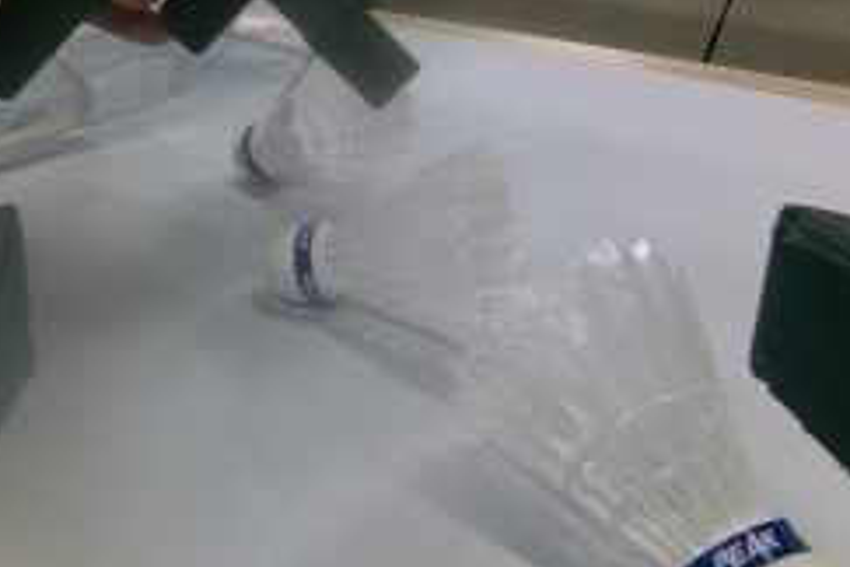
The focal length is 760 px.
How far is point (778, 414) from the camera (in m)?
0.198
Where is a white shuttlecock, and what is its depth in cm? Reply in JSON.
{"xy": [407, 260], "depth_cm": 21.1}
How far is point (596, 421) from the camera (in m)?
0.152
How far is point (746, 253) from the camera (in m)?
0.267
